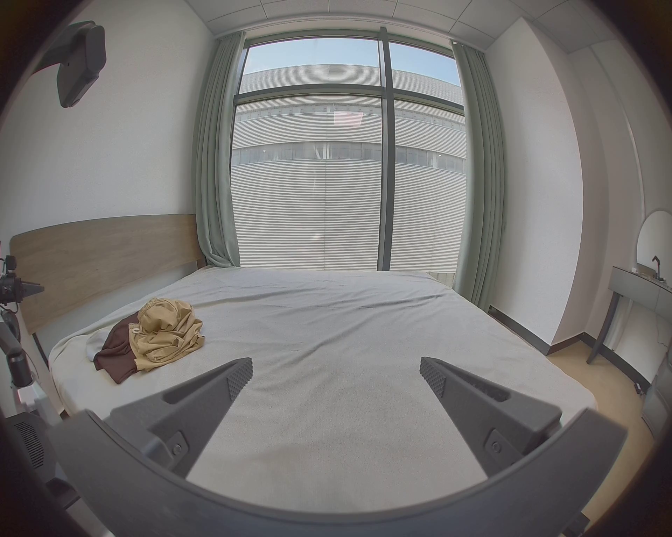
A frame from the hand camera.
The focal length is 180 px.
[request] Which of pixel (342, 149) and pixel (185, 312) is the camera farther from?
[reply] pixel (342, 149)
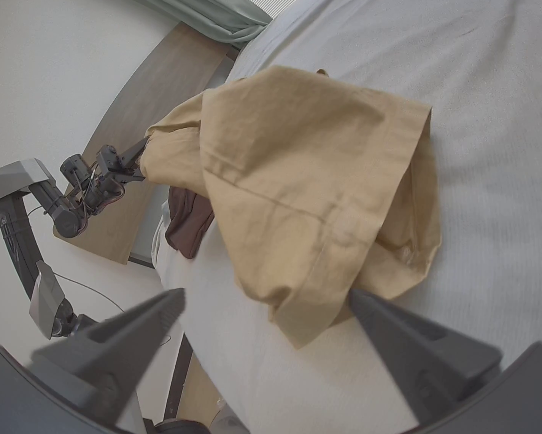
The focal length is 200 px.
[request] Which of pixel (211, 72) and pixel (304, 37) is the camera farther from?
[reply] pixel (211, 72)
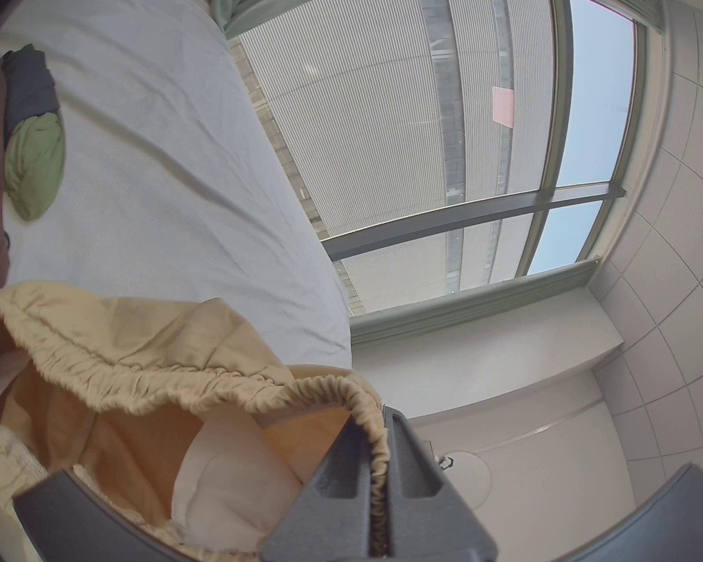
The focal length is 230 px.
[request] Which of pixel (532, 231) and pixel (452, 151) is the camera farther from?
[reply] pixel (532, 231)
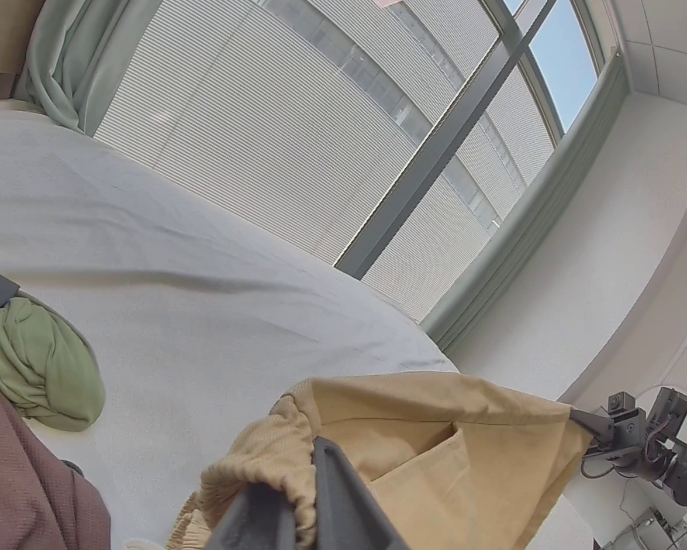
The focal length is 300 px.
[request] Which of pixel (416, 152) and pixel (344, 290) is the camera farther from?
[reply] pixel (416, 152)
